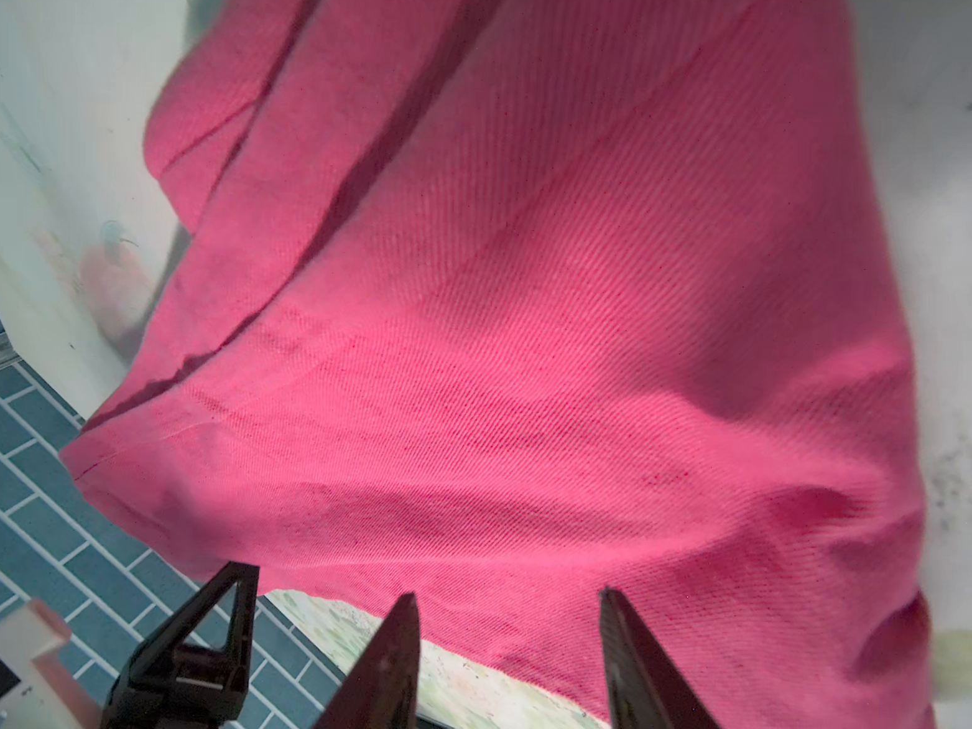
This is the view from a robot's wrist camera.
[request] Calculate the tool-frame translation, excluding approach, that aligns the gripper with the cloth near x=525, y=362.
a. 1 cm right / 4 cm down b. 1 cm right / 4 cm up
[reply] b. 1 cm right / 4 cm up
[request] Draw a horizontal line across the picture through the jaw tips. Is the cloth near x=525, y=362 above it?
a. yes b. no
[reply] a. yes
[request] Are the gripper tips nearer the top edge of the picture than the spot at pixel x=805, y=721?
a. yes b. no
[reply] a. yes
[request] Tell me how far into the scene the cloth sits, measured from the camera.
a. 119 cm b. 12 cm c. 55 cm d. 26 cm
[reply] b. 12 cm
